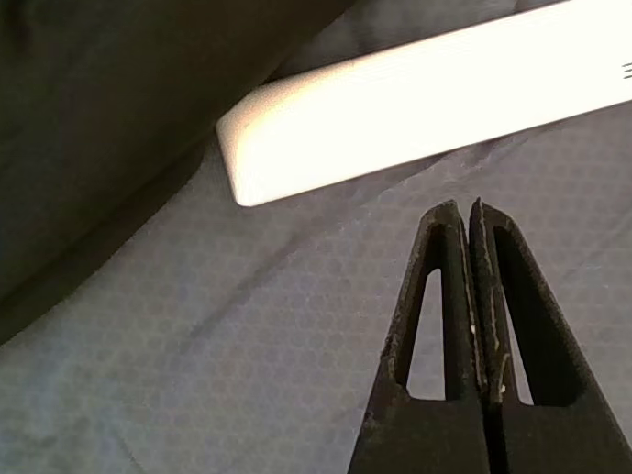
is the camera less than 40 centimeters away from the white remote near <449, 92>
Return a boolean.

True

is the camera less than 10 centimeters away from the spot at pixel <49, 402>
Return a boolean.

False

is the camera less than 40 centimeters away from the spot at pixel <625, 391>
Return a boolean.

True

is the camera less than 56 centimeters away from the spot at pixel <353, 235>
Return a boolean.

True

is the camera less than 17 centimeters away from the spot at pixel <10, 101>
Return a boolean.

False

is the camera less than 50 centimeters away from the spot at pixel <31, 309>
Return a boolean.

True

